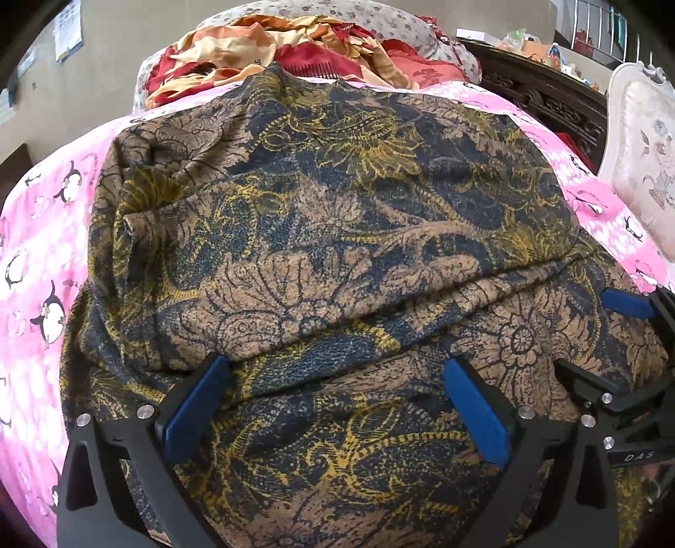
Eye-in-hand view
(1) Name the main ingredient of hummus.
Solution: Chickpeas
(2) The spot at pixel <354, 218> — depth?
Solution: 13.6cm
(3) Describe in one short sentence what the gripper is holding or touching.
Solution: The gripper pads appear to be touching the dark floral-patterned cloth.
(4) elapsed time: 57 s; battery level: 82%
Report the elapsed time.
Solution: 57 seconds
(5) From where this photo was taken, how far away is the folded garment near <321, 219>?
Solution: 13.5cm
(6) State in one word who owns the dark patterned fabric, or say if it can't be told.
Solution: Unknown
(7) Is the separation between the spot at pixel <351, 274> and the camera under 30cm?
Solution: yes
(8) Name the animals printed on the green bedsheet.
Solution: The sheet is pink, with penguins.
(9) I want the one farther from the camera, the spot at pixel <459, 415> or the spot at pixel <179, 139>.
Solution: the spot at pixel <179, 139>
